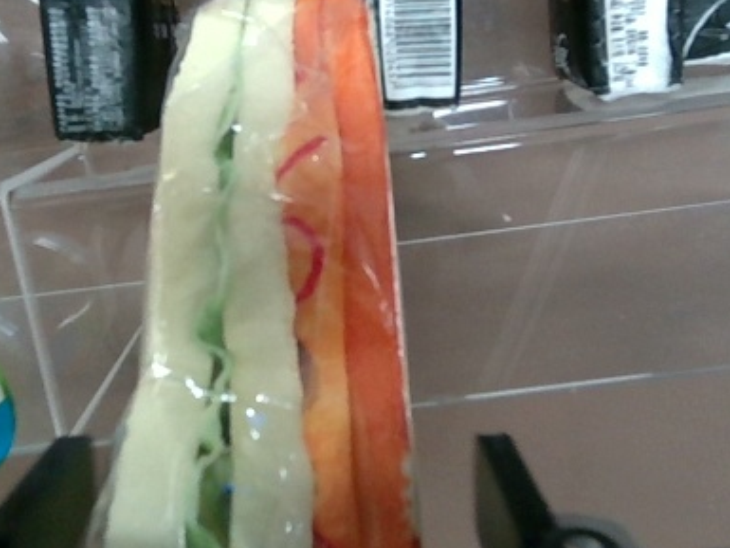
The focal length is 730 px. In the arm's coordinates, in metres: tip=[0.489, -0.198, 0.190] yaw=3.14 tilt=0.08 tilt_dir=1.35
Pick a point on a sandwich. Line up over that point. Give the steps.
Sandwich: pixel (272, 332)
Going straight down, the gripper lands at: (290, 448)
Gap right in the image ≈ 0.000 m
Gap up in the image ≈ 0.034 m
Image right, in the arm's axes = (cos(yaw), sin(yaw)) = (cos(3.14), sin(3.14)) = (-1.000, 0.002)
Image up, in the arm's axes = (-sin(yaw), cos(yaw)) = (-0.002, -1.000)
Move = gap right * image right + gap up * image up = 0.000 * (-1.000, 0.002) + 0.034 * (-0.002, -1.000) = (0.000, -0.034) m
Goal = tip + move = (0.489, -0.198) + (0.000, -0.034) = (0.489, -0.232) m
Distance to move = sqrt(0.000^2 + (-0.034)^2) = 0.034 m
Already lined up (within 0.02 m)? 0.034 >= 0.02, so no
